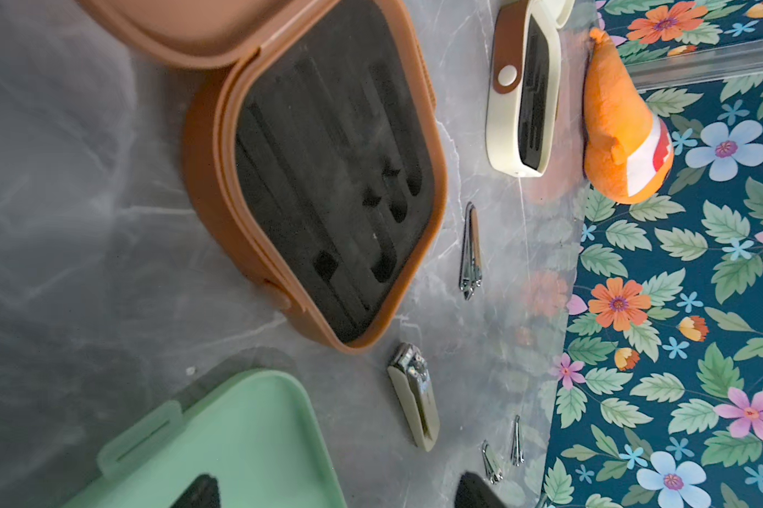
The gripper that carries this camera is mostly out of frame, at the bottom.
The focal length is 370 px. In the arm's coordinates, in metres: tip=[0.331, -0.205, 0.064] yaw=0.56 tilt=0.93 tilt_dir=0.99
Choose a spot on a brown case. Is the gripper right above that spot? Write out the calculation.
Brown case: at (221, 12)
Going straight down, the gripper lands at: (234, 428)
Offset right in the image ≈ -0.012 m
Offset up in the image ≈ 0.113 m
Image right, in the arm's axes = (cos(yaw), sin(yaw)) = (cos(0.56), sin(0.56)) = (0.847, 0.531)
Image up, in the arm's axes = (-sin(yaw), cos(yaw)) = (-0.531, 0.847)
Move = offset right · image right + offset up · image up = -0.012 · (0.847, 0.531) + 0.113 · (-0.531, 0.847) = (-0.070, 0.089) m
New position = tip + move = (0.331, -0.205) + (-0.070, 0.089) = (0.261, -0.116) m
Length of the move = √((-0.070)² + 0.089²) = 0.113 m
Lined up (within 0.02 m)? 0.113 ≥ 0.02, so no
